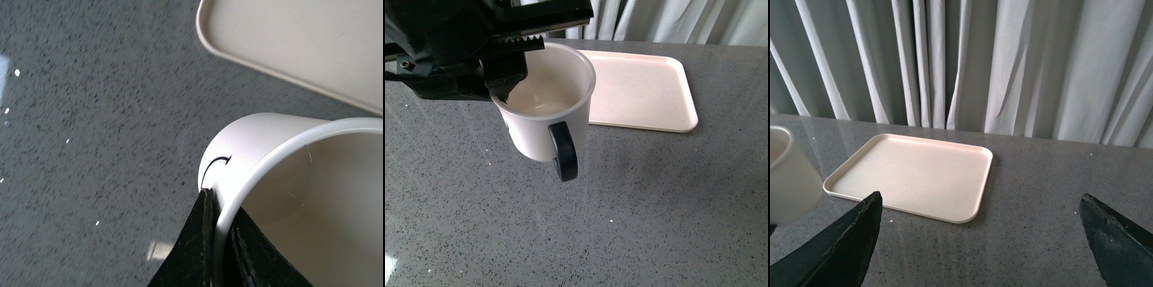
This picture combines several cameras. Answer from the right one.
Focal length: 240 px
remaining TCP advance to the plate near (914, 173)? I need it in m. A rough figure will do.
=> 0.33
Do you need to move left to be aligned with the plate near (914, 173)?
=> Yes.
